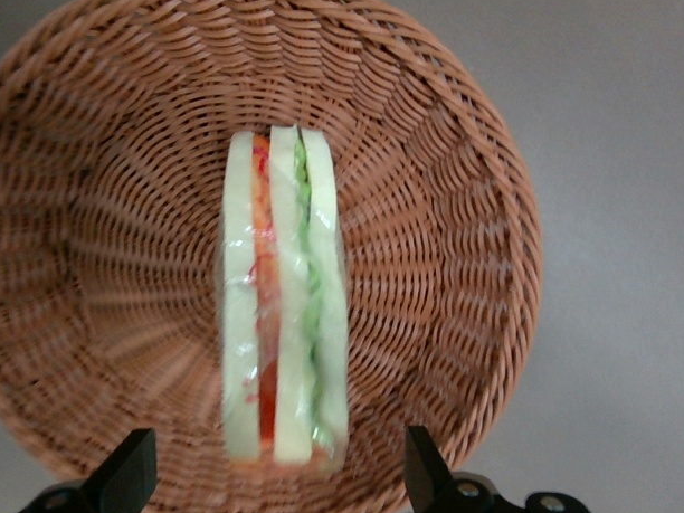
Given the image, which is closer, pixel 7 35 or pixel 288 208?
pixel 288 208

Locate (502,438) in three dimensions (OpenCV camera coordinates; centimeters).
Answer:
(10.8, 12.3, 29.0)

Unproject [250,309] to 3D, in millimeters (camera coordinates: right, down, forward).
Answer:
(-35, 20, 167)

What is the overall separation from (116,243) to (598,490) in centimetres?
35.4

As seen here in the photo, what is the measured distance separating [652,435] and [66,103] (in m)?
0.404

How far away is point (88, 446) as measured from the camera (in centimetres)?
23.8

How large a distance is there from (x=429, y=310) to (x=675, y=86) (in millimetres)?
189

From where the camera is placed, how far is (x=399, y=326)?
25.5 cm

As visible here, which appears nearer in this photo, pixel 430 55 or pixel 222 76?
pixel 430 55

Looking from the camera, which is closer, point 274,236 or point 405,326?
point 274,236

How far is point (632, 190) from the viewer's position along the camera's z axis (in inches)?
10.19

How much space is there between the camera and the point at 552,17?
0.239m

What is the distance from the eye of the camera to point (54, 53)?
189mm

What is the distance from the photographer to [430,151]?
8.86 inches

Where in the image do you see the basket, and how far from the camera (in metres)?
(449,211), 0.237 metres

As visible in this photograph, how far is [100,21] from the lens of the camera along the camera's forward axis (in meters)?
0.187

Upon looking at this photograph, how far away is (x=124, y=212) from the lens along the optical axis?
24.2 centimetres

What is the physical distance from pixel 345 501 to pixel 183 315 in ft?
0.462

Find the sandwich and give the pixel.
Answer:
(284, 312)
